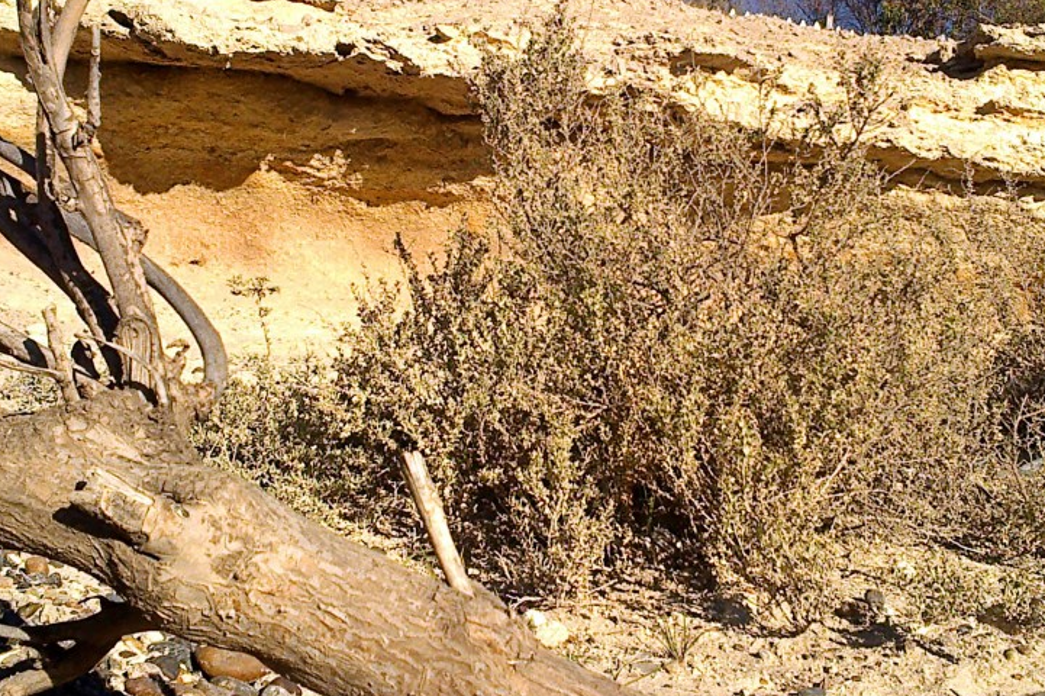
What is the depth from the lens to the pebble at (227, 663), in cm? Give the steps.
Opposite edges: (194, 660), (271, 671)
Actual size across the view: about 20.3 cm
Size in pixels = sqrt((271 - 194)^2 + (671 - 660)^2) = 78 px
Focal length: about 1230 px
Distance from the camera = focal length * actual size / size in pixels = 1230 * 20.3 / 78 = 320.1 cm
